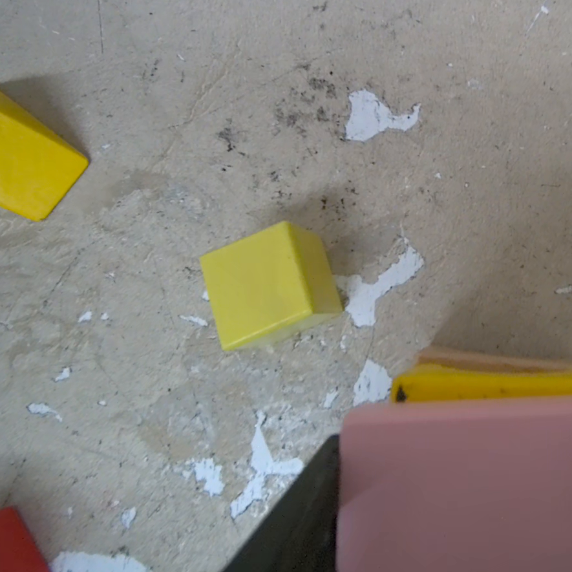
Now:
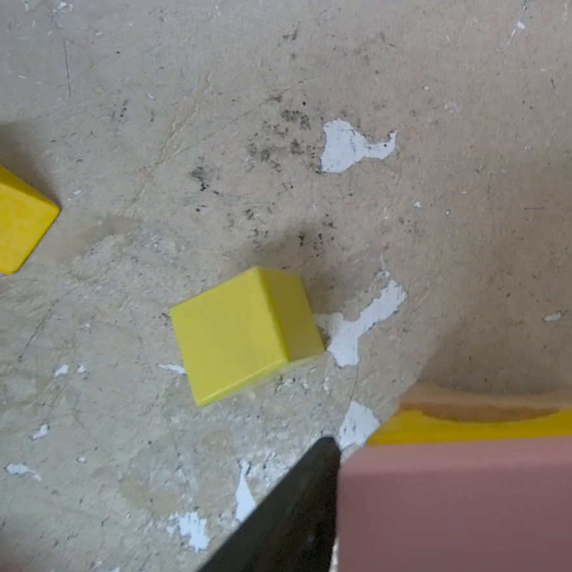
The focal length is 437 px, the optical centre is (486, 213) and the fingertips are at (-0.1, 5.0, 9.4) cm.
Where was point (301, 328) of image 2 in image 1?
[323, 284]
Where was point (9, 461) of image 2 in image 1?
[31, 401]
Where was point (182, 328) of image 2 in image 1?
[209, 276]
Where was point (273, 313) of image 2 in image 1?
[299, 264]
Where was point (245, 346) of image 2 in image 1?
[271, 294]
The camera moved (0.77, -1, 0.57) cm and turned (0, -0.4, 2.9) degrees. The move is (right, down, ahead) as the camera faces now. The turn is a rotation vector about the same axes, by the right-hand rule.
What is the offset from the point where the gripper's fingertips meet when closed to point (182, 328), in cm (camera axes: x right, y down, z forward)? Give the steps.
Match in image 1: (209, 276)
Lens distortion: small, but non-square pixels can throw off triangulation
Depth ≈ 13.4 cm
Right of the camera ≈ -9.4 cm
Down from the camera ≈ 3.3 cm
Offset = (right, down, depth) − fingertips = (-9.4, 3.3, 13.4) − (-0.1, 5.0, 9.4) = (-9.3, -1.7, 4.0) cm
Would the fingertips close on that exact spot? no
